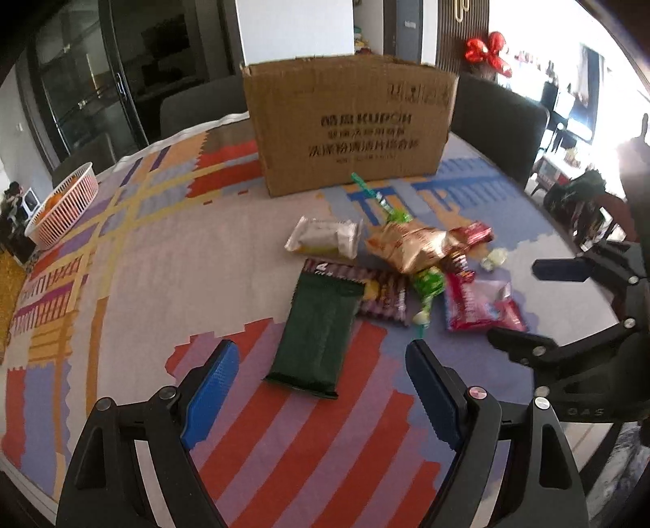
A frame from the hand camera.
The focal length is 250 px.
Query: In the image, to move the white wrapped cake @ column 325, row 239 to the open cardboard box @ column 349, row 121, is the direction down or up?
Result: up
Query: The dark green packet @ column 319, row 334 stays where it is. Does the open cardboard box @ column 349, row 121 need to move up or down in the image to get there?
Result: down
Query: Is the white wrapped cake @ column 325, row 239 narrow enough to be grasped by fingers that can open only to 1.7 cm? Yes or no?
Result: no
